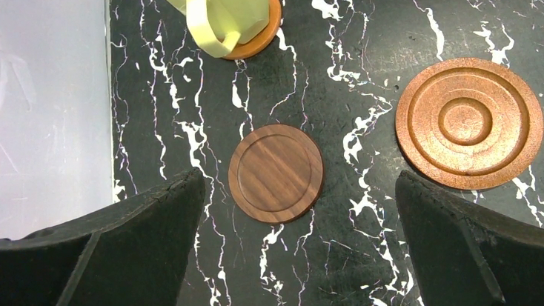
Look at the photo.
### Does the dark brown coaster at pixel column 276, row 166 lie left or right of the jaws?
left

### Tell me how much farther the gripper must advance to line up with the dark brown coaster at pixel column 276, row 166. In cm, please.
8 centimeters

